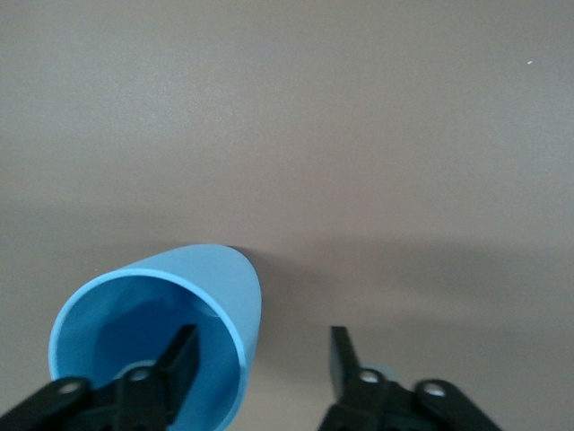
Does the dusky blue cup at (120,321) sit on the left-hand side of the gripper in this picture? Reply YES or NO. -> YES
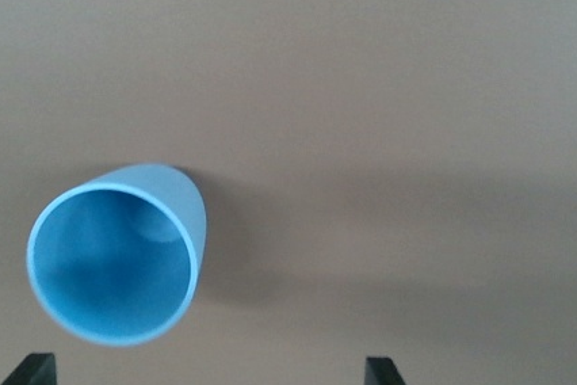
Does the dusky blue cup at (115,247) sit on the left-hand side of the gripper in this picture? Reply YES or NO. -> YES
